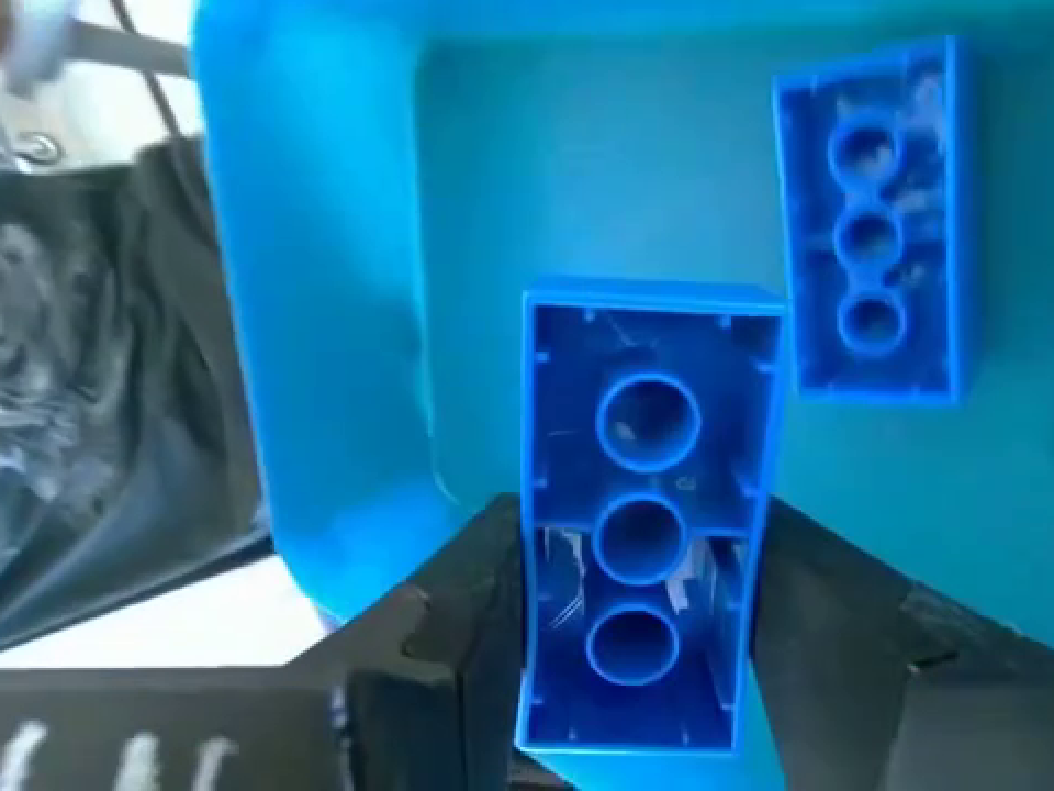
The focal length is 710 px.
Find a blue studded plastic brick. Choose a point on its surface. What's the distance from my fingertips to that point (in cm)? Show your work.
Where the fingertips would meet: pixel (627, 519), depth ≈ 10.9 cm
Blue studded plastic brick: pixel (875, 110), depth ≈ 12.8 cm
Forward = object depth − fingertip depth = 12.8 − 10.9 = 1.9 cm
Right of the fingertips ≈ 4.7 cm
Down from the fingertips ≈ -7.1 cm
Distance = √(forward² + right² + down²) = √(1.9² + 4.7² + (-7.1)²) = 8.7 cm
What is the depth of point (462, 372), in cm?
26.2
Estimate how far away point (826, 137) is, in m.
0.136
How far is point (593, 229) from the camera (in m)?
0.207
